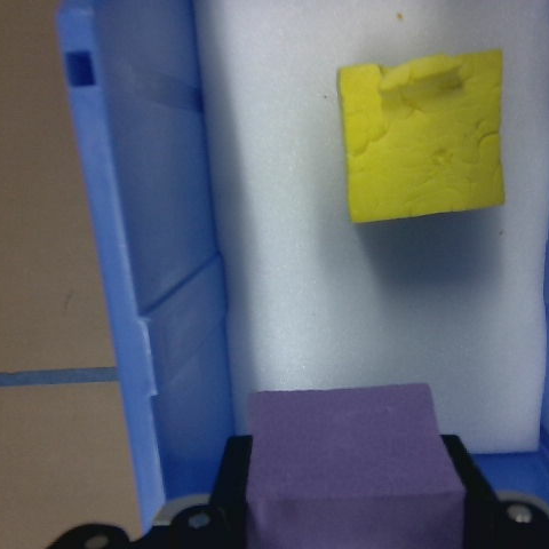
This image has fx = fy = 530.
> Distance of the purple block @ (351, 469) from the lens in millimetres?
Approximately 132 mm
> check: width of the yellow block @ (423, 117) < 40 mm? (yes/no)
No
> What is the distance between the yellow block @ (423, 117) and the blue bin @ (130, 60), measured point to point in millimetres?
Approximately 109 mm
> Say the depth of the blue bin @ (130, 60). I need it in millimetres.
Approximately 186 mm
